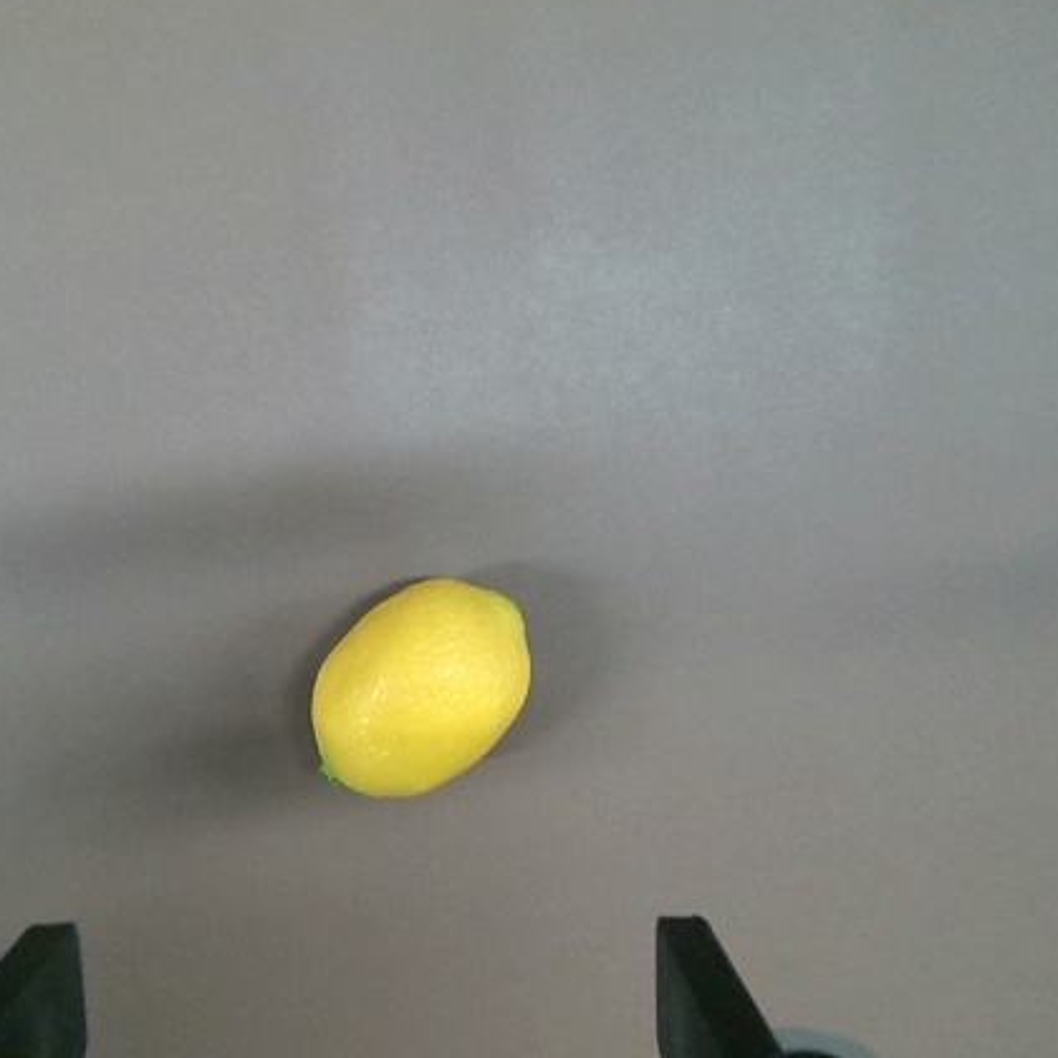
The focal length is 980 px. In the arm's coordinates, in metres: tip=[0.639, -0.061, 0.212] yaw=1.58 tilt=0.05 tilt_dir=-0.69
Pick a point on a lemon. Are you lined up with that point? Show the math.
Lemon: pixel (420, 688)
Spot straight below the gripper: (413, 682)
Error right in the image ~ 0.003 m
Error up in the image ~ -0.002 m
Image right, in the arm's axes = (cos(yaw), sin(yaw)) = (cos(1.58), sin(1.58)) = (-0.009, 1.000)
Image up, in the arm's axes = (-sin(yaw), cos(yaw)) = (-1.000, -0.009)
Move = error right * image right + error up * image up = 0.003 * (-0.009, 1.000) + (-0.002) * (-1.000, -0.009) = (0.002, 0.003) m
New position = tip + move = (0.639, -0.061) + (0.002, 0.003) = (0.641, -0.058) m
Length of the move = sqrt(0.002**2 + 0.003**2) = 0.004 m
Lined up (within 0.02 m)? 0.004 < 0.02, so yes
